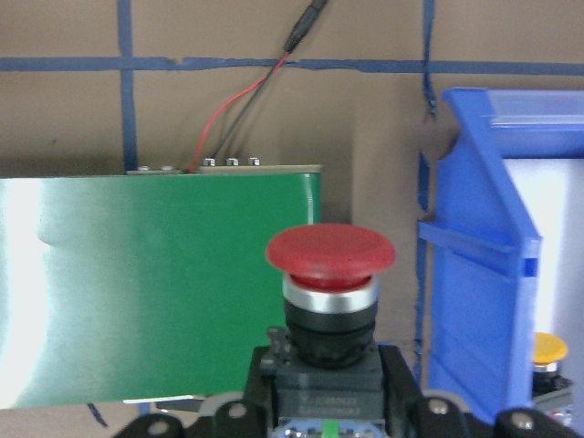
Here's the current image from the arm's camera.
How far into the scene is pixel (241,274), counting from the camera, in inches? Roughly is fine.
Its depth is about 11in.
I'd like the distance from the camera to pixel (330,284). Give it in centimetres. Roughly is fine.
13cm from the camera.
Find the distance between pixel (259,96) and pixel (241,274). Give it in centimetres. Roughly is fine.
About 14cm, straight-line.
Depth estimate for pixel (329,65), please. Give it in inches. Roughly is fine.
Approximately 13in.
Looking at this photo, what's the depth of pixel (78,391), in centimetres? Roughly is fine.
Its depth is about 28cm.
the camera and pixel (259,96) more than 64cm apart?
No
